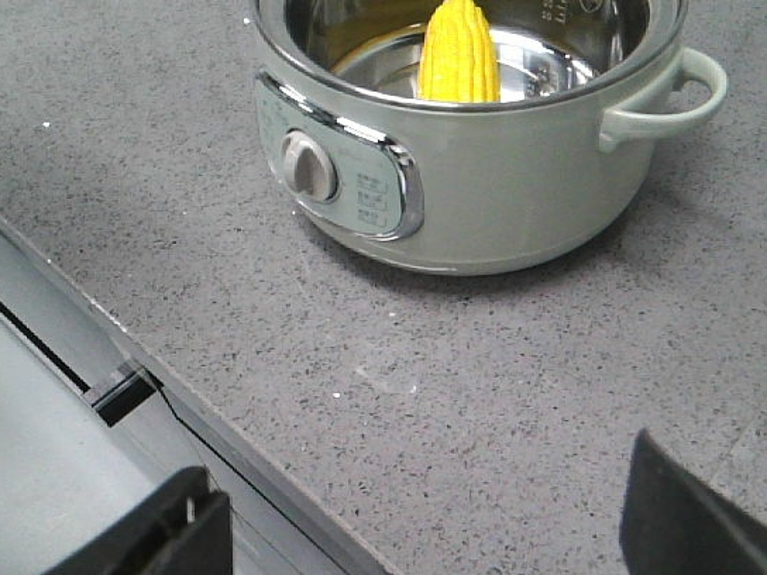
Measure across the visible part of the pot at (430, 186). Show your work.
True span ≈ 21.7 cm
Edges: (261, 137), (663, 137)
Apparent span = 663 − 261 = 402 px
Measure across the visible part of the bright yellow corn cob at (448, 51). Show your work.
True span ≈ 4.3 cm
Edges: (423, 51), (494, 51)
Apparent span = 494 − 423 = 71 px
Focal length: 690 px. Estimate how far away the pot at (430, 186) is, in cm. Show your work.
Distance = focal length × true span ÷ apparent span = 690 × 21.7 ÷ 402 = 37.2 cm
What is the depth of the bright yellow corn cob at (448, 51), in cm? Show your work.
Distance = focal length × true span ÷ apparent span = 690 × 4.3 ÷ 71 = 41.8 cm
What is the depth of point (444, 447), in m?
0.361
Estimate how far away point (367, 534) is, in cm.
33.4
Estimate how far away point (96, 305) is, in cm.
42.3
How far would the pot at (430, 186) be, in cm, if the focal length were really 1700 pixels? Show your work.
Distance = focal length × true span ÷ apparent span = 1700 × 21.7 ÷ 402 = 91.8 cm
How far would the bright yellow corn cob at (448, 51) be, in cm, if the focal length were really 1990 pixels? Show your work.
Distance = focal length × true span ÷ apparent span = 1990 × 4.3 ÷ 71 = 120.5 cm
